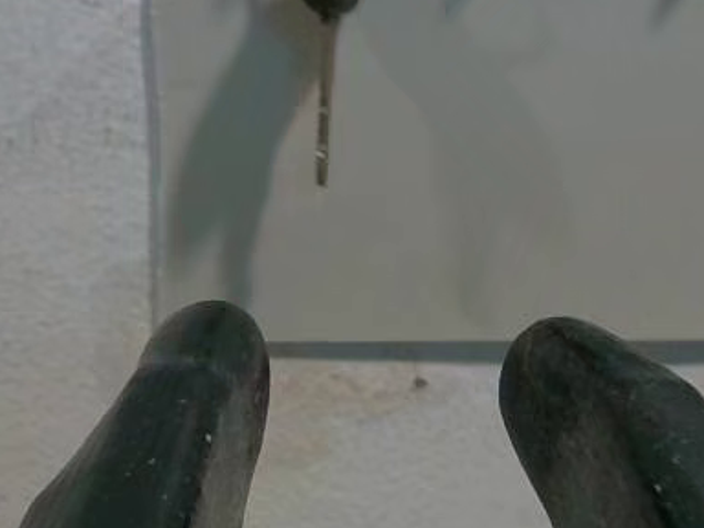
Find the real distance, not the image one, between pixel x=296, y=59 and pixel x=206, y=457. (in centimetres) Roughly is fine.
16 centimetres
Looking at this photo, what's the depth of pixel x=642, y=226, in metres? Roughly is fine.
0.24 metres
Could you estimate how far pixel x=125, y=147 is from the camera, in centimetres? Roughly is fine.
21 centimetres
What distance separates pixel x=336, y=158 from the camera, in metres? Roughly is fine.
0.22 metres
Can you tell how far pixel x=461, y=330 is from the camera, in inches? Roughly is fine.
10 inches
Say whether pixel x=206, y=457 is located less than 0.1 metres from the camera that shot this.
Yes
